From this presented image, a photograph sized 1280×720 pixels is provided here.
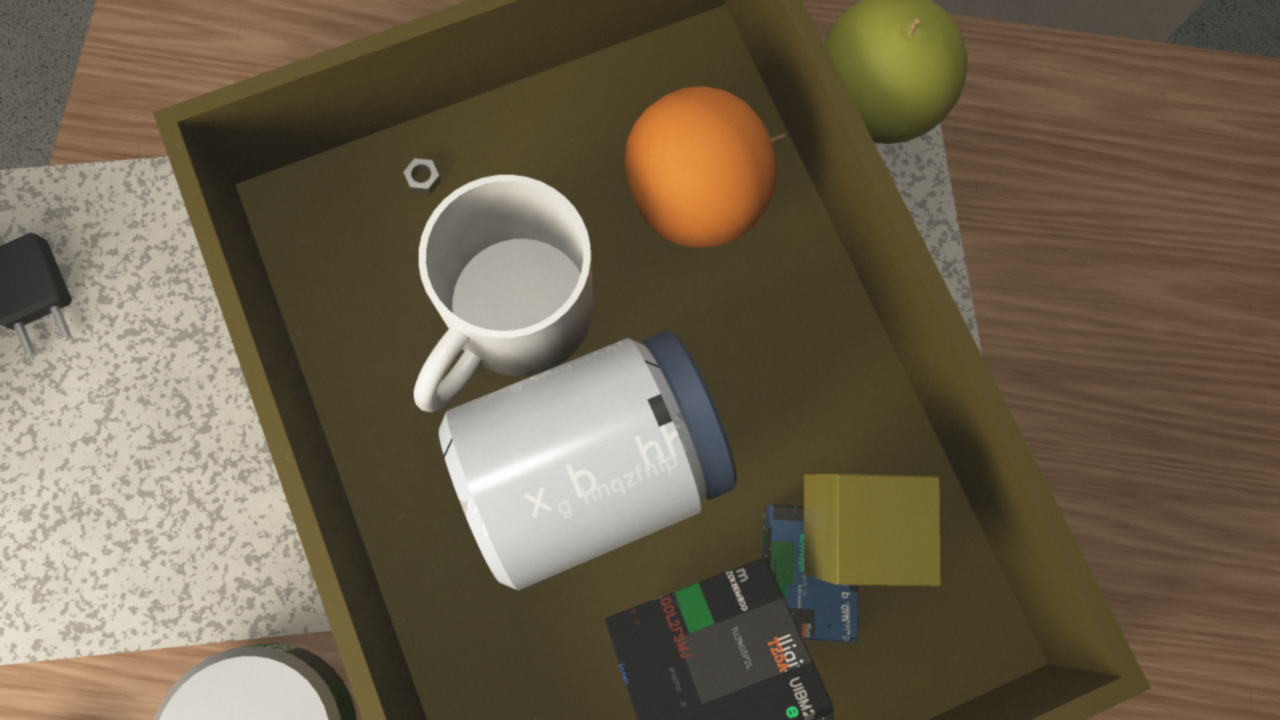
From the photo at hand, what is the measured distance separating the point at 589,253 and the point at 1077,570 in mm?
247

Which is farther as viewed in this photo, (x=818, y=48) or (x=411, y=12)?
(x=411, y=12)

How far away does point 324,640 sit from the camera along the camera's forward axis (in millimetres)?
477

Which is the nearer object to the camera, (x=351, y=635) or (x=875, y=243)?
(x=351, y=635)

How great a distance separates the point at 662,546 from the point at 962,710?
158mm

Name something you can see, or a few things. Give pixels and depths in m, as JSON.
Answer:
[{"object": "nut", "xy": [420, 167], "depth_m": 0.523}, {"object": "jar", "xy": [586, 457], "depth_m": 0.410}]

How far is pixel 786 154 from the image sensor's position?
1.757 ft

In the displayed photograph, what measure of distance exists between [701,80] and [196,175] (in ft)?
0.858

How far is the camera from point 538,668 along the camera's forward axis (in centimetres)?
47.3

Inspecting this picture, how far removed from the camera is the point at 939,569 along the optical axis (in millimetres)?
426

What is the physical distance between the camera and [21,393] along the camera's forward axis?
499mm

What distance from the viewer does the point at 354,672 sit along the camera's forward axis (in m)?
0.402

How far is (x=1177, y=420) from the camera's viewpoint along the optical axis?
0.513 m

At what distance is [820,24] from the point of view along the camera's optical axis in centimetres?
55.8

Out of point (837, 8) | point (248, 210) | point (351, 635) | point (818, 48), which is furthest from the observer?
point (837, 8)

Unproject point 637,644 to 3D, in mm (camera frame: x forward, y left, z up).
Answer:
(428, 1, -122)

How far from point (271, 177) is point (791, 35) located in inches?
10.93

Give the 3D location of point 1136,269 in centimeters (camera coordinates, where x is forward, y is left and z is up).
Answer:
(53.1, -26.4, 4.8)
